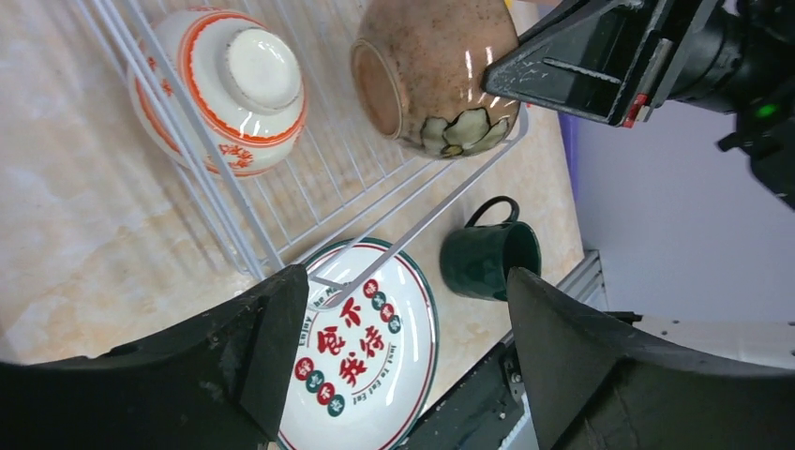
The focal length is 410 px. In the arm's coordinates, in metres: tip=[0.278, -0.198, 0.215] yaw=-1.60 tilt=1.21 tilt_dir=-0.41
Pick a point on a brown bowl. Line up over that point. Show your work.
Brown bowl: at (428, 42)
Where the gripper would land: (207, 286)
Offset right in the image ≈ 0.041 m
Offset up in the image ≈ 0.127 m
Image right, in the arm's axes = (cos(yaw), sin(yaw)) = (cos(-1.60), sin(-1.60)) = (-0.029, -1.000)
Image up, in the arm's axes = (-sin(yaw), cos(yaw)) = (1.000, -0.029)
Move = offset right * image right + offset up * image up = 0.041 * (-0.029, -1.000) + 0.127 * (1.000, -0.029) = (0.126, -0.045) m
Goal = tip + move = (0.278, -0.198) + (0.126, -0.045) = (0.404, -0.243) m
Distance to move = sqrt(0.126^2 + (-0.045)^2) = 0.134 m
Lined up before moving (within 0.02 m)? 0.134 >= 0.02, so no
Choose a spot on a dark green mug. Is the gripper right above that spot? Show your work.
Dark green mug: at (489, 248)
Where the gripper would land: (207, 286)
Offset right in the image ≈ 0.253 m
Offset up in the image ≈ 0.043 m
Image right, in the arm's axes = (cos(yaw), sin(yaw)) = (cos(-1.60), sin(-1.60)) = (-0.029, -1.000)
Image up, in the arm's axes = (-sin(yaw), cos(yaw)) = (1.000, -0.029)
Move = offset right * image right + offset up * image up = 0.253 * (-0.029, -1.000) + 0.043 * (1.000, -0.029) = (0.036, -0.254) m
Goal = tip + move = (0.278, -0.198) + (0.036, -0.254) = (0.314, -0.452) m
Distance to move = sqrt(0.036^2 + (-0.254)^2) = 0.257 m
Lined up (within 0.02 m)? 0.257 >= 0.02, so no
